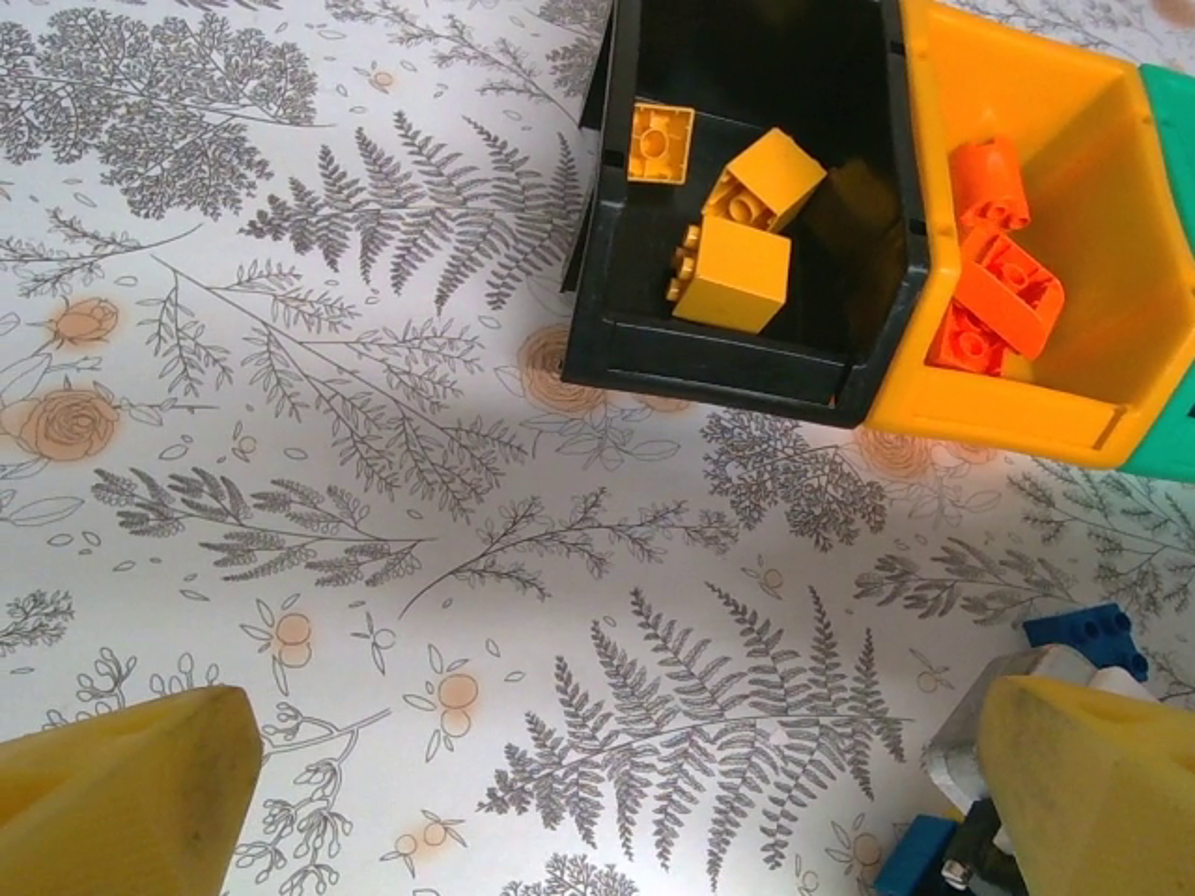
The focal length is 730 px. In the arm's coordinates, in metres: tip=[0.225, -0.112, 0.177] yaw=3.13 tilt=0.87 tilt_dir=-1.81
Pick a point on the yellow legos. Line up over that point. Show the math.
Yellow legos: at (732, 264)
Going straight down, the gripper lands at: (487, 734)
Offset right in the image ≈ 0.084 m
Offset up in the image ≈ 0.173 m
Image right, in the arm's axes = (cos(yaw), sin(yaw)) = (cos(3.13), sin(3.13)) = (-1.000, 0.012)
Image up, in the arm's axes = (-sin(yaw), cos(yaw)) = (-0.012, -1.000)
Move = offset right · image right + offset up · image up = 0.084 · (-1.000, 0.012) + 0.173 · (-0.012, -1.000) = (-0.086, -0.172) m
Goal = tip + move = (0.225, -0.112) + (-0.086, -0.172) = (0.139, -0.284) m
Distance to move = √((-0.086)² + (-0.172)²) = 0.192 m
Lined up to begin with (within 0.02 m)? 0.192 ≥ 0.02, so no
